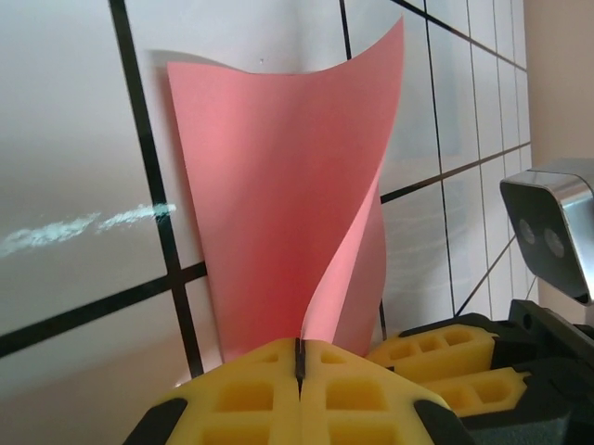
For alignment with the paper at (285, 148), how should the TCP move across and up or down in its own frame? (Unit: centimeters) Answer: You'd move 0.5 cm to the left and 4.2 cm up.
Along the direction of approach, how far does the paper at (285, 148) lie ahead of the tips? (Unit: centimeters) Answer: It's 4.5 cm.
